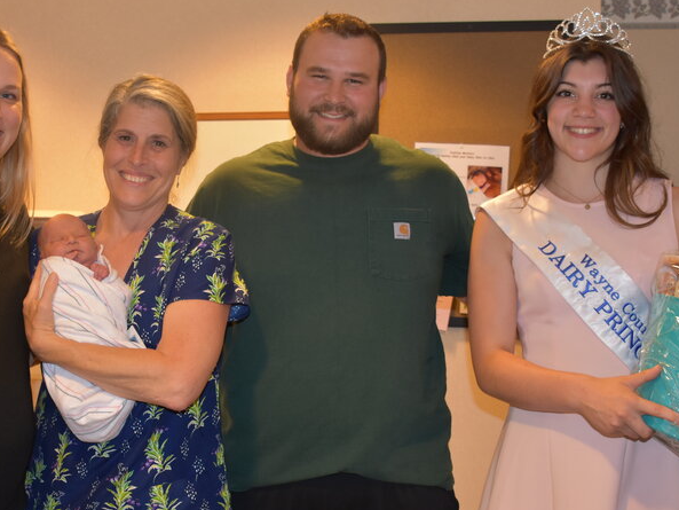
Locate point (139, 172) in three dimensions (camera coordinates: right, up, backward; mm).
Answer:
(-435, 179, -1576)

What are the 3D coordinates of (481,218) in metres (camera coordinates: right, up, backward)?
(0.33, 0.08, -1.74)

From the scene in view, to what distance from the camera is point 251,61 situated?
10.8ft

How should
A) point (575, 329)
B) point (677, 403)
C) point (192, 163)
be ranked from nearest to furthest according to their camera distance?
point (677, 403) < point (575, 329) < point (192, 163)

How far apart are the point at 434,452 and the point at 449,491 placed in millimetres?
110

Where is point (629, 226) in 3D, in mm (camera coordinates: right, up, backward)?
(619, 61, -1639)

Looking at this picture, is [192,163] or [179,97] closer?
[179,97]

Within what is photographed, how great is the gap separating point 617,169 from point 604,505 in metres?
0.71

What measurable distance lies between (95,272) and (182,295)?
0.66 ft

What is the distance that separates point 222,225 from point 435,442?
0.74 meters

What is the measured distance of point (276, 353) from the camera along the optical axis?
1.73m

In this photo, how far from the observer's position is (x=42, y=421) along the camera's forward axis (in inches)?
60.5

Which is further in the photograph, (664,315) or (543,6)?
(543,6)

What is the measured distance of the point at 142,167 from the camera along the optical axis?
61.9 inches

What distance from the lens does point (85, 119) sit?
337 cm

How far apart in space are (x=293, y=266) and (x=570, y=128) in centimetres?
69

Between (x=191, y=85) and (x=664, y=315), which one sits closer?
(x=664, y=315)

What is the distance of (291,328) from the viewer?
1737 millimetres

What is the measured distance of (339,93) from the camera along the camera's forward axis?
73.2 inches

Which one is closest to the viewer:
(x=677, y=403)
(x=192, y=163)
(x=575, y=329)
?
(x=677, y=403)

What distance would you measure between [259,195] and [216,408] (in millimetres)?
554

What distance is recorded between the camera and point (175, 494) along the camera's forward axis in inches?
55.4

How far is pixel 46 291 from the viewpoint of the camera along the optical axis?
1389 mm
